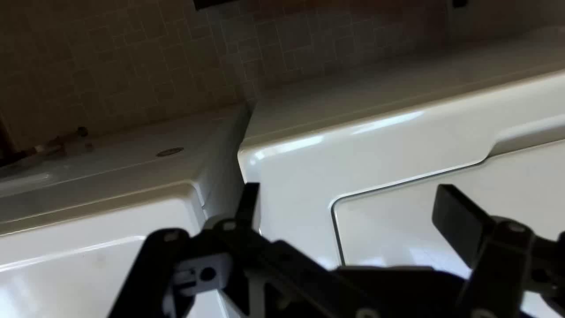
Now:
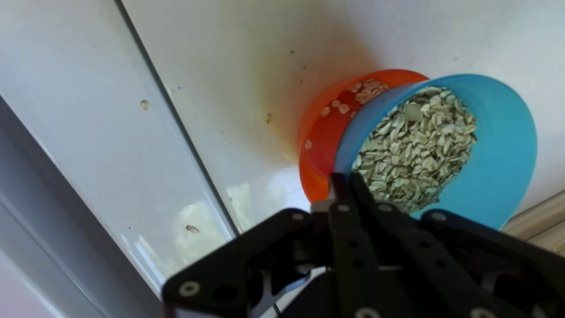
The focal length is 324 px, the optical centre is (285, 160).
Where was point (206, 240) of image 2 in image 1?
out of view
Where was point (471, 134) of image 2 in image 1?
out of view
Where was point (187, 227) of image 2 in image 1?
out of view
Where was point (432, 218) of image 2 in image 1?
on the gripper
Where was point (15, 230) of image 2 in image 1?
out of view
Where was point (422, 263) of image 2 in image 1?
on the gripper
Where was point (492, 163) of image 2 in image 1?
out of view
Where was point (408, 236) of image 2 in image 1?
on the gripper
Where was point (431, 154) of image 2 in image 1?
out of view
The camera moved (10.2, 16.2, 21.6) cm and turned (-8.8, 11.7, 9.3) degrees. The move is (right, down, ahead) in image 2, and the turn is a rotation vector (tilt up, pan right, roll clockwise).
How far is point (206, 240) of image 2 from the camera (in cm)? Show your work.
In image 1: out of view, so can't triangulate
Estimated depth ≈ 27.6 cm
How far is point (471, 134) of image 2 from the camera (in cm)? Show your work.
In image 1: out of view, so can't triangulate
Estimated depth ≈ 22.1 cm
